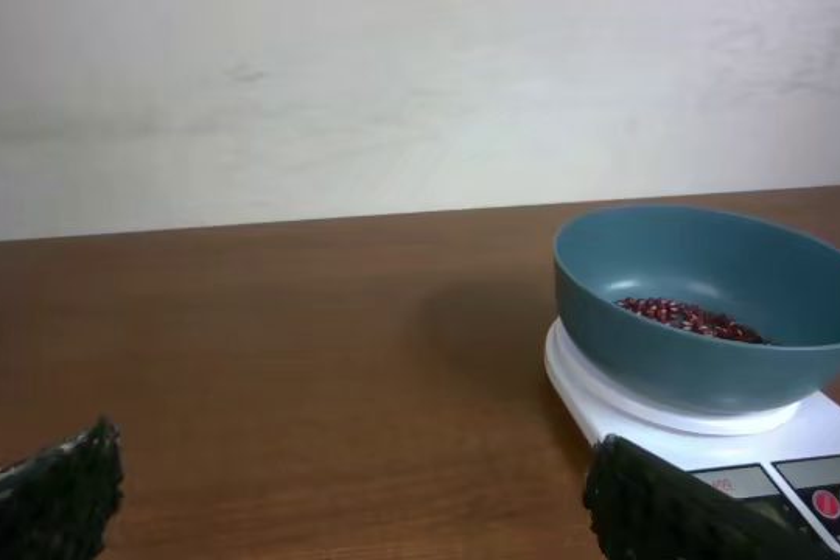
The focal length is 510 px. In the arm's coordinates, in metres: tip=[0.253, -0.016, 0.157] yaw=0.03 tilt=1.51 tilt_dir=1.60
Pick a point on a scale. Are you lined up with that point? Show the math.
Scale: at (775, 456)
Going straight down, the gripper lands: below the image
Error right in the image ≈ 0.218 m
Error up in the image ≈ 0.123 m
Image right, in the arm's axes = (cos(yaw), sin(yaw)) = (cos(0.03), sin(0.03)) = (1.000, 0.030)
Image up, in the arm's axes = (-sin(yaw), cos(yaw)) = (-0.030, 1.000)
Move = error right × image right + error up × image up = 0.218 × (1.000, 0.030) + 0.123 × (-0.030, 1.000) = (0.214, 0.130) m
New position = tip + move = (0.253, -0.016) + (0.214, 0.130) = (0.467, 0.114) m
Length of the move = √(0.214² + 0.130²) = 0.250 m
Lined up (within 0.02 m)? 0.250 ≥ 0.02, so no
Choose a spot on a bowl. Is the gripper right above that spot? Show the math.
Bowl: at (721, 262)
Going straight down, the gripper lands: below the image
Error right in the image ≈ 0.247 m
Error up in the image ≈ 0.246 m
Image right, in the arm's axes = (cos(yaw), sin(yaw)) = (cos(0.03), sin(0.03)) = (1.000, 0.030)
Image up, in the arm's axes = (-sin(yaw), cos(yaw)) = (-0.030, 1.000)
Move = error right × image right + error up × image up = 0.247 × (1.000, 0.030) + 0.246 × (-0.030, 1.000) = (0.240, 0.253) m
New position = tip + move = (0.253, -0.016) + (0.240, 0.253) = (0.493, 0.237) m
Length of the move = √(0.240² + 0.253²) = 0.349 m
Lined up (within 0.02 m)? 0.349 ≥ 0.02, so no
